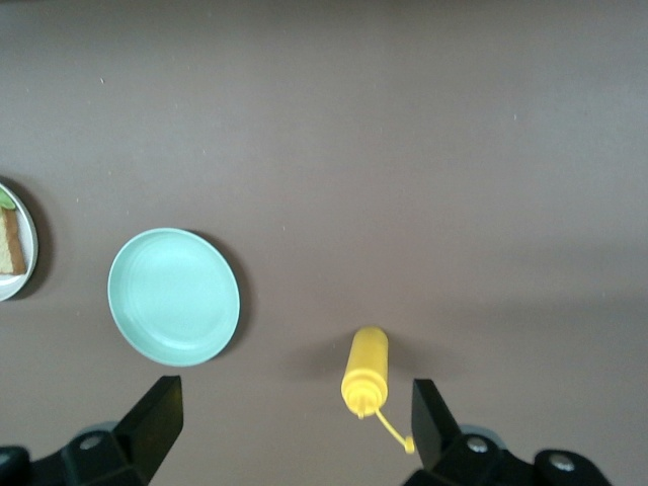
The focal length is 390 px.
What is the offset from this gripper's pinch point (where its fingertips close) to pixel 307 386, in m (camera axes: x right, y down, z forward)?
(-0.017, 0.143, 0.397)

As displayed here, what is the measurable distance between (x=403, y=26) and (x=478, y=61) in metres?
0.098

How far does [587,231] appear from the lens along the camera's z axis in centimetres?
47.0

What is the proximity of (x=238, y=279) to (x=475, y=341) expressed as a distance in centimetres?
33.1

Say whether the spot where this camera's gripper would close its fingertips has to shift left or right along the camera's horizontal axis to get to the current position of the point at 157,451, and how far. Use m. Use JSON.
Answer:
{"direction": "left", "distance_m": 0.045}

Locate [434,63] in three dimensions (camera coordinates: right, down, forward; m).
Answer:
(0.130, -0.218, 0.468)

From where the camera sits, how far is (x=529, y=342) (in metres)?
0.500

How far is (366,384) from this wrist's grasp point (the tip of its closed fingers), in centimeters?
24.6

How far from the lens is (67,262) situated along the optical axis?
0.592 metres

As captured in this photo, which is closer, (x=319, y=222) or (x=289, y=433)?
(x=319, y=222)

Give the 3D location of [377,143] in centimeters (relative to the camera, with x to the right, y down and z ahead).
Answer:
(6.4, -12.8, 49.3)

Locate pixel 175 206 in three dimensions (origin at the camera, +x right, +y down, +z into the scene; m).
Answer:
(-0.212, -0.054, 0.550)

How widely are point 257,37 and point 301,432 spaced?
54.9 centimetres

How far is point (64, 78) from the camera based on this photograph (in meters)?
0.547

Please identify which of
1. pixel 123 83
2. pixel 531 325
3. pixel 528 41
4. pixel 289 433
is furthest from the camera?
pixel 289 433

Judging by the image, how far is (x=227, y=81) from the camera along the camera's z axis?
51.2 cm

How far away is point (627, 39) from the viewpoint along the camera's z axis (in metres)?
0.434

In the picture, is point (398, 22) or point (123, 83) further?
point (123, 83)

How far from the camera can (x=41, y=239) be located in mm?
593

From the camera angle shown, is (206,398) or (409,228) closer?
(409,228)

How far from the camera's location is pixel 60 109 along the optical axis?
0.556 meters

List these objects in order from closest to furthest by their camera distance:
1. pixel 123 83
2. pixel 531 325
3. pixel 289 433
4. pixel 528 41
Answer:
pixel 528 41, pixel 531 325, pixel 123 83, pixel 289 433

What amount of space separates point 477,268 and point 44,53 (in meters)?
0.663

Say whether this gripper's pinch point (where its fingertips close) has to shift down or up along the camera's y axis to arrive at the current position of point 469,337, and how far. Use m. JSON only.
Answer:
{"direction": "down", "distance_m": 0.062}

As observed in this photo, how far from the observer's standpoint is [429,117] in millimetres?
478

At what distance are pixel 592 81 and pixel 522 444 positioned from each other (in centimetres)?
46.6

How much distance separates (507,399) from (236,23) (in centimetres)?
60.5
